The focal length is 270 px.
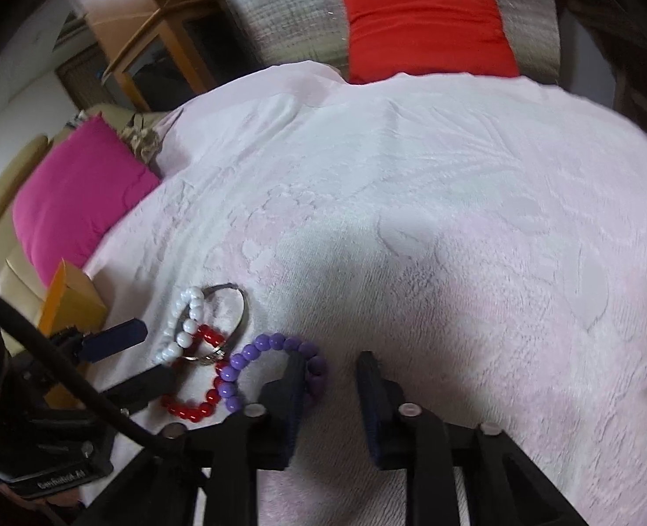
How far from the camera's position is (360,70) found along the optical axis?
19.87 inches

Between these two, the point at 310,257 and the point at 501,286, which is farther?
the point at 310,257

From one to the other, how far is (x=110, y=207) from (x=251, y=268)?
484 mm

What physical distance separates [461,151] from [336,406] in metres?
0.210

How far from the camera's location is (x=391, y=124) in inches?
10.12

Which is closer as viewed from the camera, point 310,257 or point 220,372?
point 220,372

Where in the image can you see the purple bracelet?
[253, 353]

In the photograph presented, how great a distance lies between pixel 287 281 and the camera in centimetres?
16.5

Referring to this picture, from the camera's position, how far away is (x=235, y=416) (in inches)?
2.72

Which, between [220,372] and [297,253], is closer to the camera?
[220,372]

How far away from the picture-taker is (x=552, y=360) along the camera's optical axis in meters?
0.086

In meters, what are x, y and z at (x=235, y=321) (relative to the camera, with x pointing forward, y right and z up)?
(0.162, -0.056, -0.036)

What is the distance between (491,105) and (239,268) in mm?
336

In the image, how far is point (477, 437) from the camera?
0.184ft

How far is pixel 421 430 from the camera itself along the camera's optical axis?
6.2 cm

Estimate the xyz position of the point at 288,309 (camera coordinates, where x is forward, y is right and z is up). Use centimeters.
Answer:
(15.3, -2.0, -2.7)

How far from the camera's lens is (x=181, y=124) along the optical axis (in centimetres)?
50.2

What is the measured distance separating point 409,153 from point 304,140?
0.142 meters
